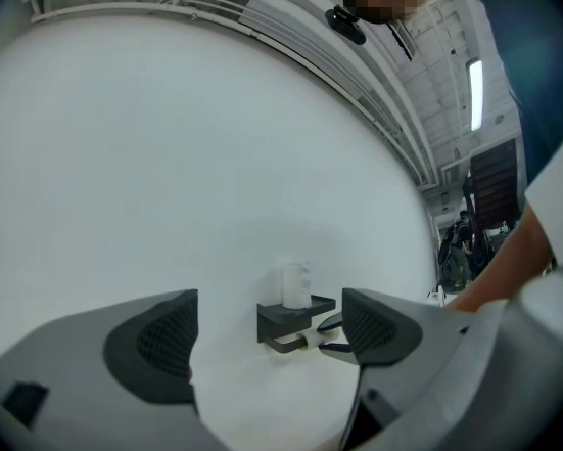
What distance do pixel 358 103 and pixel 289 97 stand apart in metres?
0.850

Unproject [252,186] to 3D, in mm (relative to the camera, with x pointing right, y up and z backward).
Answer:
(-74, 101, -386)

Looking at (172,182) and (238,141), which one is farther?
(238,141)

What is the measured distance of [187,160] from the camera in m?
0.299

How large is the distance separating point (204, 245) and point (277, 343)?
24.9 centimetres

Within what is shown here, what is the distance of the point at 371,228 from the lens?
73.3 cm

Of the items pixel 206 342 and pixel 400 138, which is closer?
pixel 206 342

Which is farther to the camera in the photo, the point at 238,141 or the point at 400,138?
the point at 400,138

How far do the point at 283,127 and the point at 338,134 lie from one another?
17.59 inches

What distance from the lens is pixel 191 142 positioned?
30.9cm

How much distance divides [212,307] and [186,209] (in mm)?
208

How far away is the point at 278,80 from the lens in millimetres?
596

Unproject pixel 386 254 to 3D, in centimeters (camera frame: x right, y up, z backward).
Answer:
(60.6, -16.9, -80.0)

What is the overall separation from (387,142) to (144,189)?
8.000ft

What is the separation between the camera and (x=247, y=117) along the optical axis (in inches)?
16.82

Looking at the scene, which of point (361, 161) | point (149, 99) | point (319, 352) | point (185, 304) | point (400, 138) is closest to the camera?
point (185, 304)

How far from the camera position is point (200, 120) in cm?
33.1

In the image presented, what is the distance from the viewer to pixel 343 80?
0.910m

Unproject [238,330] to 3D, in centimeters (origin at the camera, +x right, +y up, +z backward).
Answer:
(-9.0, -23.1, -29.4)

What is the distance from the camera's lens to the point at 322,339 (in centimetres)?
28.8

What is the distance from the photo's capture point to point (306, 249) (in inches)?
17.60

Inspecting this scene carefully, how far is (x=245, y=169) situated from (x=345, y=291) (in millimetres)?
377

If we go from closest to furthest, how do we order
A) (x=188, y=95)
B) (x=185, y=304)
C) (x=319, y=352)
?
(x=185, y=304), (x=188, y=95), (x=319, y=352)
